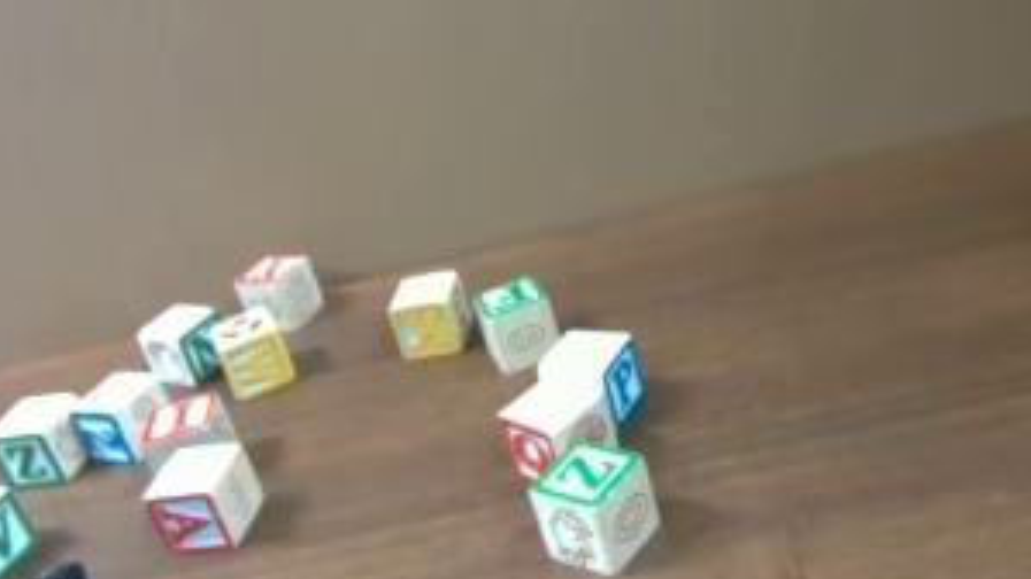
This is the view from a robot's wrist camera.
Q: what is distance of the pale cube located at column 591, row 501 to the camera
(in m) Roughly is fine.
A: 0.37
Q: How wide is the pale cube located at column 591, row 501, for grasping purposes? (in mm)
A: 47
